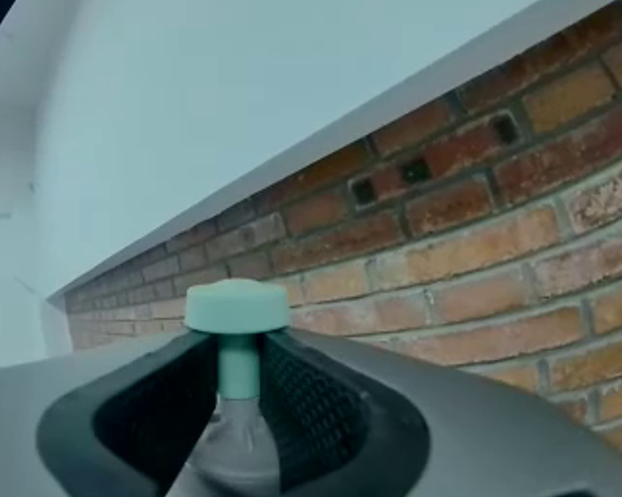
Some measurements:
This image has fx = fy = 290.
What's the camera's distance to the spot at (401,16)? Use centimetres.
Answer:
21.0 centimetres
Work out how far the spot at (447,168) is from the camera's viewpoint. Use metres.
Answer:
0.347 metres
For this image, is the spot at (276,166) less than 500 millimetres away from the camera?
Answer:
yes
